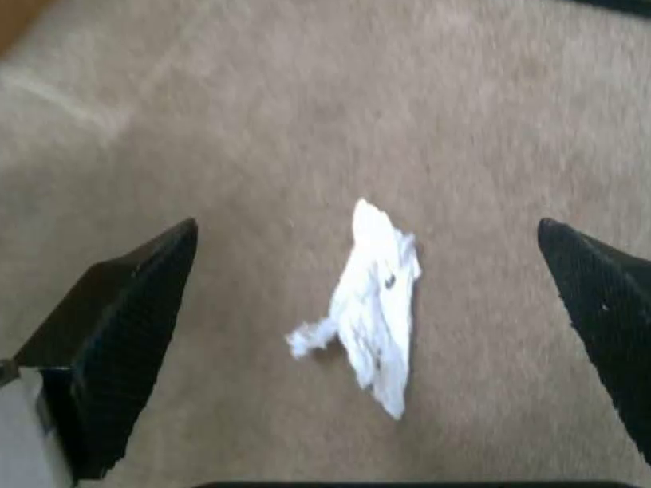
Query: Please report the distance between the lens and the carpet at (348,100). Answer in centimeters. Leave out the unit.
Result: 33.3
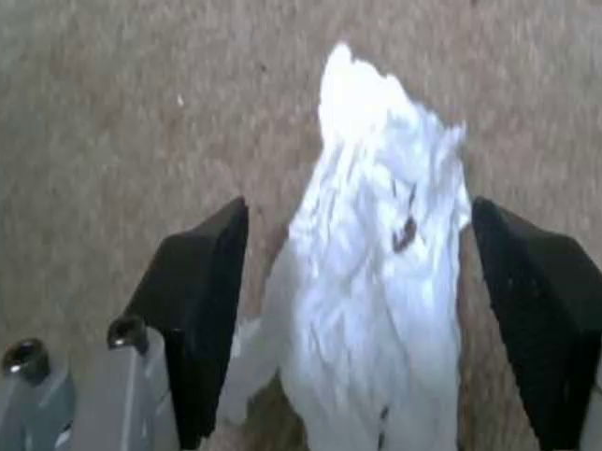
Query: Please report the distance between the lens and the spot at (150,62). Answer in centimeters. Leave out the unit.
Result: 16.5
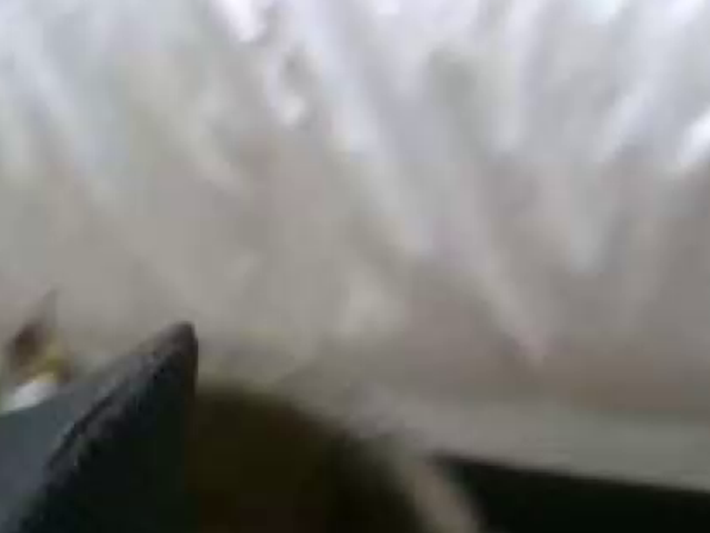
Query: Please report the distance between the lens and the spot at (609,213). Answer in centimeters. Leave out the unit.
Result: 39.0
